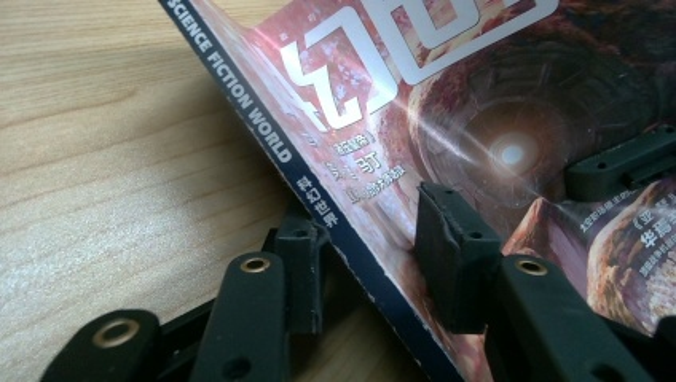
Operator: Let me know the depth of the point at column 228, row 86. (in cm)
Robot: roughly 7.8 cm
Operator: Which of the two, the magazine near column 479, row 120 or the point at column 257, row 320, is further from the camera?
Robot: the magazine near column 479, row 120
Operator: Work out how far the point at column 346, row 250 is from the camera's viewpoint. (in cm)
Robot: roughly 7.7 cm
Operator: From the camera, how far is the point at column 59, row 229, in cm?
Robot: roughly 8.4 cm
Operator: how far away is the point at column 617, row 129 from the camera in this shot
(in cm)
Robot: roughly 13.4 cm
